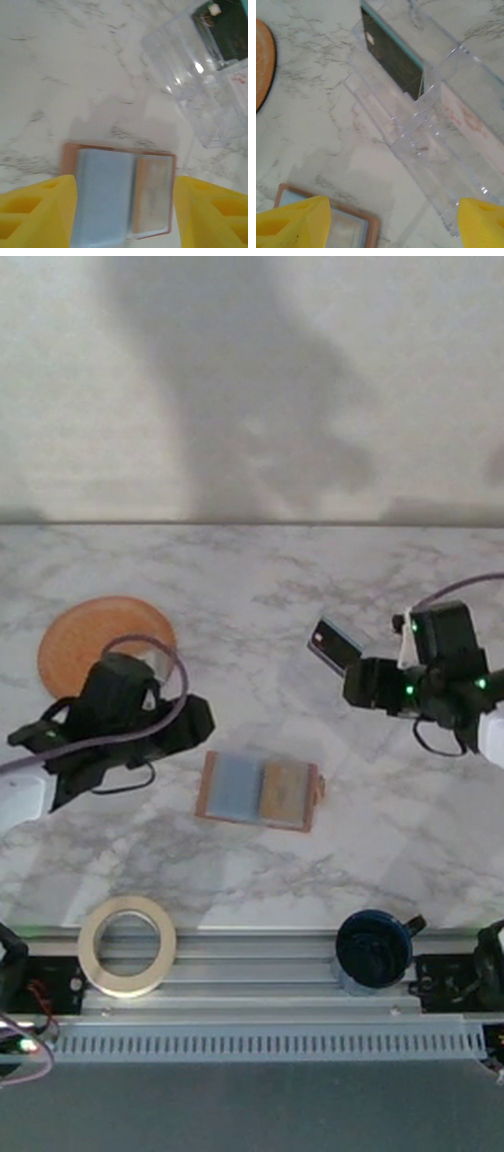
Q: Please check if the fingers are aligned to the dark card seen at (390,57) within 25 mm. Yes or no?
A: no
Q: How far is it, along the gripper's heading, from the fingertips to the dark card seen at (390,57)?
A: Close to 109 mm.
